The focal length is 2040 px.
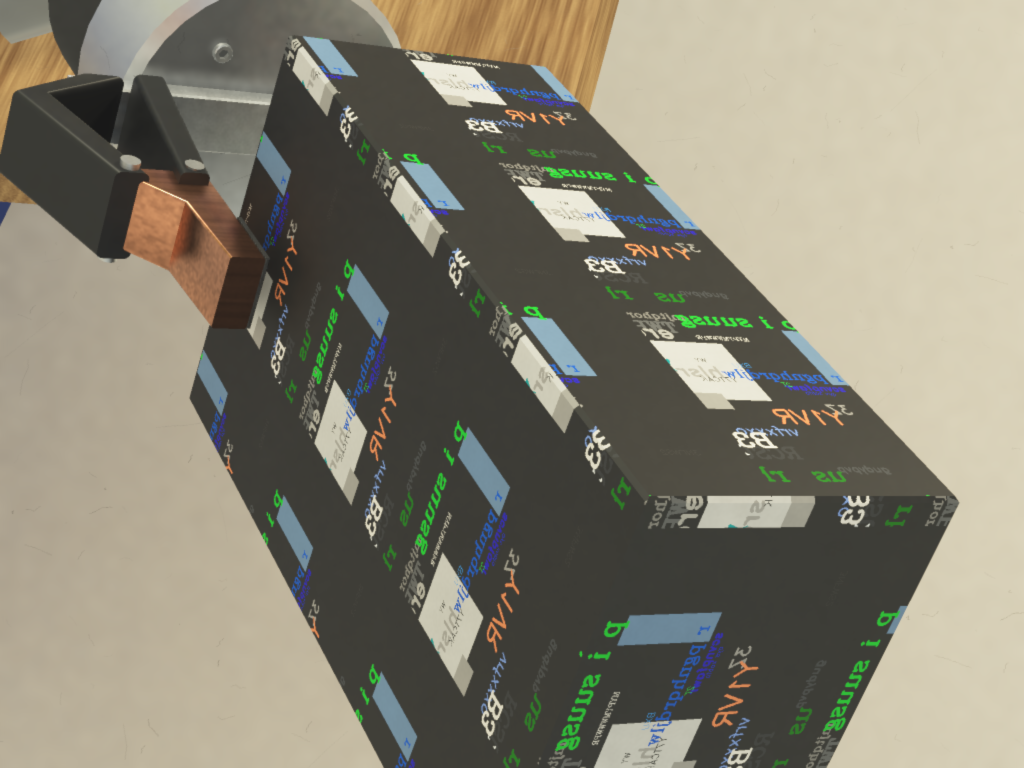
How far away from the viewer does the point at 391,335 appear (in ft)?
1.289

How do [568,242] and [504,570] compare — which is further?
[568,242]

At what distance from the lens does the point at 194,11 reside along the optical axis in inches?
19.31

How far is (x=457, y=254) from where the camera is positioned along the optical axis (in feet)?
1.218

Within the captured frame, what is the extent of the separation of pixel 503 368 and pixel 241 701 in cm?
117.0

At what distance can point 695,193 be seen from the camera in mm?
1727

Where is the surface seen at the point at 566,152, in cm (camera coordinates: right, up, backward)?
(1.1, 4.9, -42.9)

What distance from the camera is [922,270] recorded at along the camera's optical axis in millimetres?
1645

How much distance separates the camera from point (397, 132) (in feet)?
1.345

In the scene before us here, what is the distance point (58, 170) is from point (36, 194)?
0.035 feet

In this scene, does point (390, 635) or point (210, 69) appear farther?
point (210, 69)

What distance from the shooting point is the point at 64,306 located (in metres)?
1.744

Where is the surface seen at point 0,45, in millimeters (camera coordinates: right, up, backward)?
(-211, 139, -839)

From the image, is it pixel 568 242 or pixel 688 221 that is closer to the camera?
pixel 568 242

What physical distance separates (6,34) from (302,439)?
24.7cm

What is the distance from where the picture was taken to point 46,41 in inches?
32.93

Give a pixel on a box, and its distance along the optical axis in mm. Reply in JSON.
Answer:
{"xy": [545, 439], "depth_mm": 343}

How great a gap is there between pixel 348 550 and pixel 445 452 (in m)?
0.044
